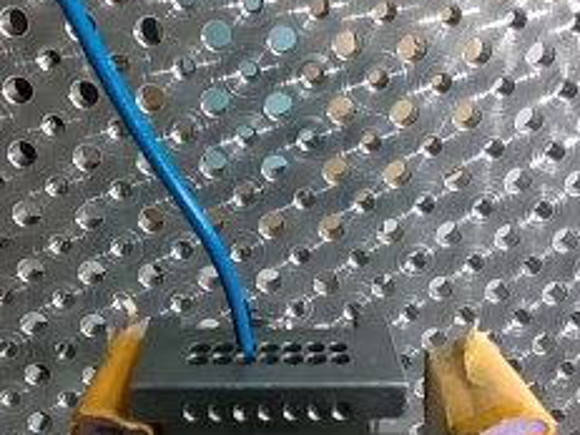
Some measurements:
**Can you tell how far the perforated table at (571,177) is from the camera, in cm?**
About 25.3 centimetres.

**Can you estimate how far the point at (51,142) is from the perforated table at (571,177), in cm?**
About 17.1 centimetres.

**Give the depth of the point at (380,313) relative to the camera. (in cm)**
About 26.8 centimetres.

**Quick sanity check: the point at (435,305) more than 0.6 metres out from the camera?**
No.

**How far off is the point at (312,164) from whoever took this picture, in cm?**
About 24.9 centimetres.

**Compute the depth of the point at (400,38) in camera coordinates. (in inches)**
About 9.3 inches.

